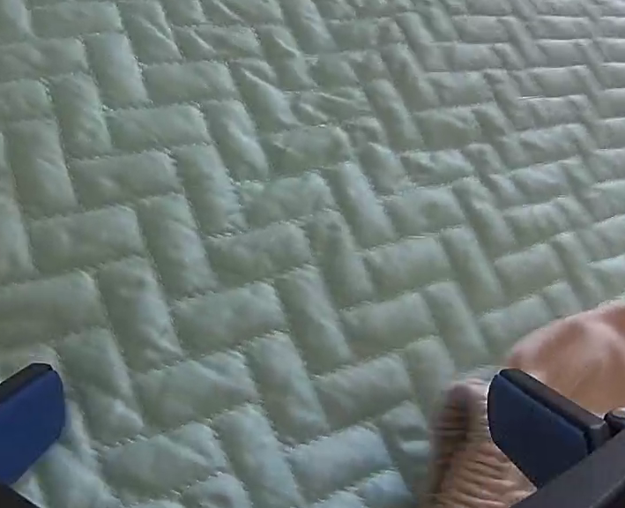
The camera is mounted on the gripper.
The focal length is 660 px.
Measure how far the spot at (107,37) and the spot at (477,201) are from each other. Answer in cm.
Best guess: 13.8 centimeters.
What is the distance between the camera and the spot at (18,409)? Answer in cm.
Around 11.3 centimeters.
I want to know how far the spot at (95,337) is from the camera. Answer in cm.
Depth: 15.7 centimeters.
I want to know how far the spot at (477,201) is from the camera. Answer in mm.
Looks like 229 millimeters.
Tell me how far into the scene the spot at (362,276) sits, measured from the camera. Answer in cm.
Close to 19.7 centimeters.
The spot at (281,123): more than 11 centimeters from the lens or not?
Yep
